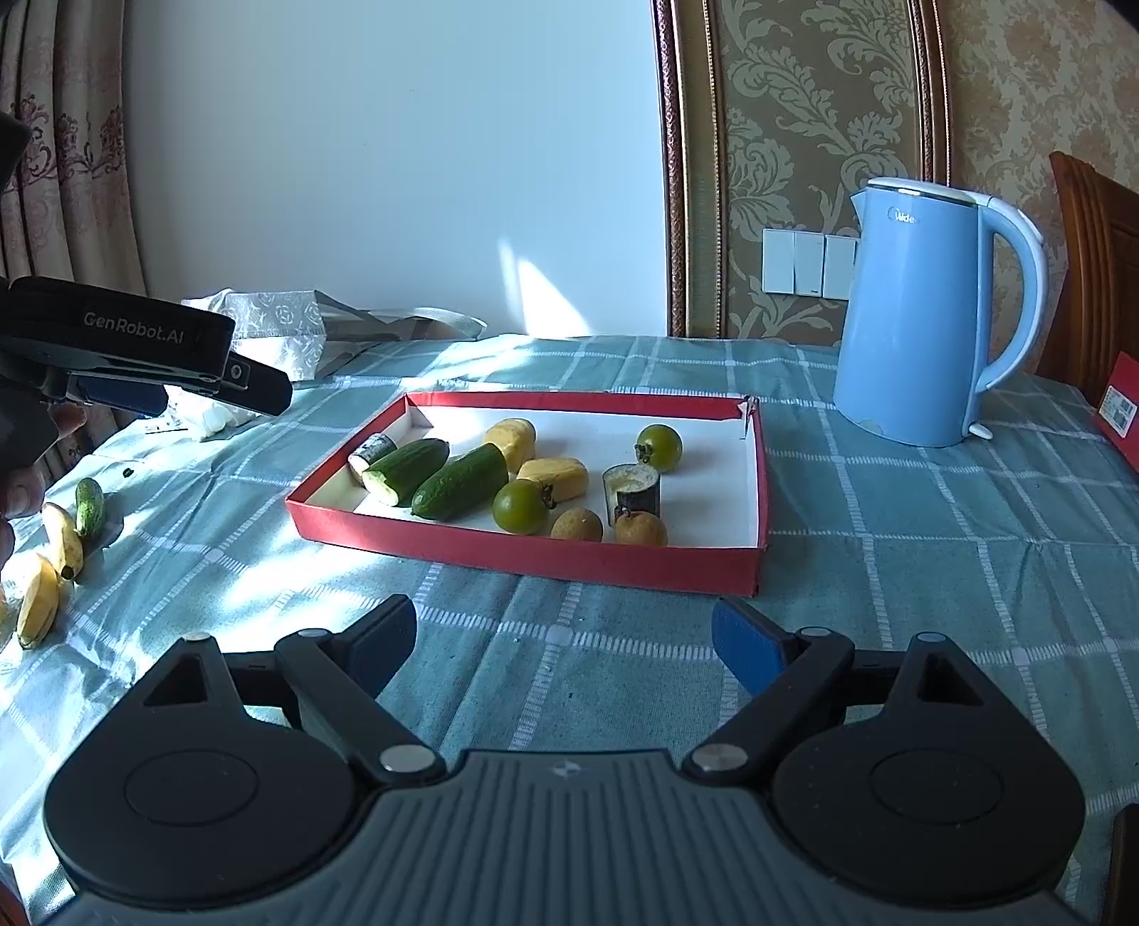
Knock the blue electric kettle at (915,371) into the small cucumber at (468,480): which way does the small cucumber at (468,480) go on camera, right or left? left
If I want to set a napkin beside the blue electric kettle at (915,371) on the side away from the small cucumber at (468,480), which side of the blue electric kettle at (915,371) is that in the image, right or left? right
